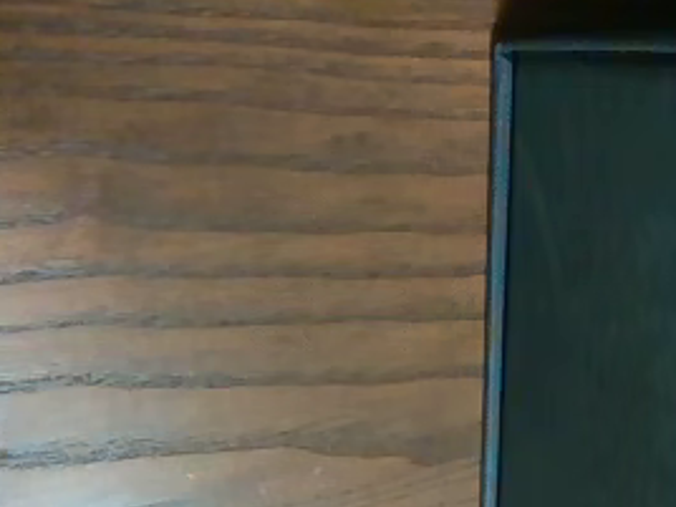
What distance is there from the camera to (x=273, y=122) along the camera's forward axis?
0.158 meters

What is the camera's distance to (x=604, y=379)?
0.527ft

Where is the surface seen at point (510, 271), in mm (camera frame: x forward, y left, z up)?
(184, -37, -4)

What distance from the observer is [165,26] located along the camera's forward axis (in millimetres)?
145

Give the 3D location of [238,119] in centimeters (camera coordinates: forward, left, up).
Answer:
(15.5, 1.9, 2.5)

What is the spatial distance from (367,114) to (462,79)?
0.074 feet

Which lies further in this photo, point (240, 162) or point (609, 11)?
point (609, 11)

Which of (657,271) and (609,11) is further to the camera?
(609,11)

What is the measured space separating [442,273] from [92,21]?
90 millimetres

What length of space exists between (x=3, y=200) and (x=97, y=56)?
0.030 metres

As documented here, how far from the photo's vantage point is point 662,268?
14.4 centimetres

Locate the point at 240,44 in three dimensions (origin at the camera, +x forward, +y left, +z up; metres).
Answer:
(0.152, 0.018, 0.038)

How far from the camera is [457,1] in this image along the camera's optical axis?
170 millimetres

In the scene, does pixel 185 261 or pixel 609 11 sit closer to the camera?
pixel 185 261

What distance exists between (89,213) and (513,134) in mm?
88

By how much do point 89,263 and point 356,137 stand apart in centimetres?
5.8

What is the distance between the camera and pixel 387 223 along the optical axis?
0.575ft

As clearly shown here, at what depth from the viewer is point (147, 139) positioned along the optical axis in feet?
0.487

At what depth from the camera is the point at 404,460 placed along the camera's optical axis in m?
0.194

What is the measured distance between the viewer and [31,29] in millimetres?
135
